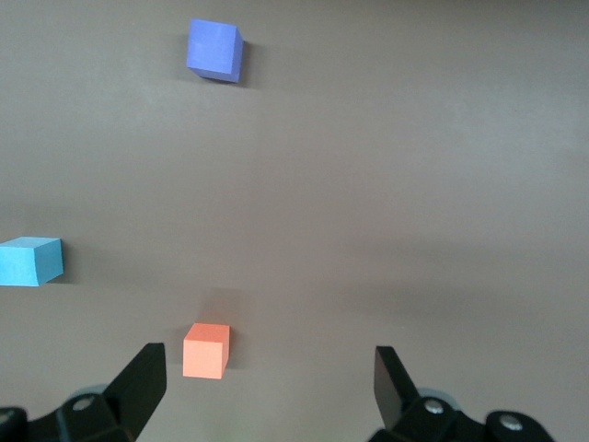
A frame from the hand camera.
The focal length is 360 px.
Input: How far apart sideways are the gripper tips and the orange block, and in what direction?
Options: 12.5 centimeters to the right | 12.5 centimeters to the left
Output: 12.5 centimeters to the left
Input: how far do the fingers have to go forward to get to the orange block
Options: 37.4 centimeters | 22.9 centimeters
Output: 37.4 centimeters
